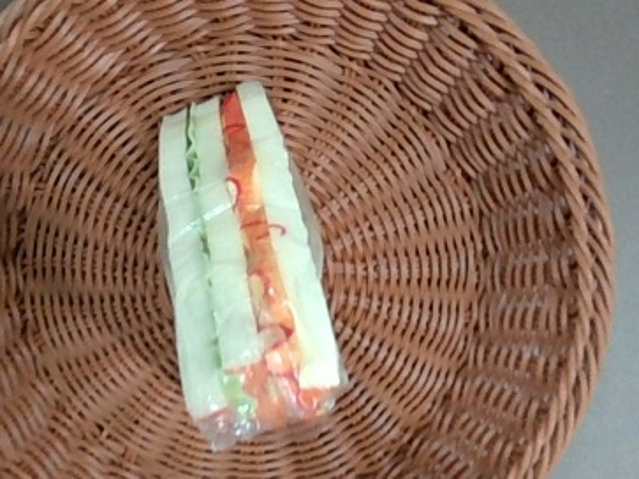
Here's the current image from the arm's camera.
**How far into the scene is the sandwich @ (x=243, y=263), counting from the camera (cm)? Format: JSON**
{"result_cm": 22.8}

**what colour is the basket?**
The basket is brown.

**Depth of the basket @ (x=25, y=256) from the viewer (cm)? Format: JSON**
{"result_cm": 30.7}

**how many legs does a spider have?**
A spider has eight legs.

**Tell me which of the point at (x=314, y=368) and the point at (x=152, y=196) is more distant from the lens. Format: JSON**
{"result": "point at (x=152, y=196)"}

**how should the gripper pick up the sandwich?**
Grip it gently across its sides with low force so the soft bread doesn't get squashed.

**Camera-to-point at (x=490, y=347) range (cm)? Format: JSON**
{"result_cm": 31.9}

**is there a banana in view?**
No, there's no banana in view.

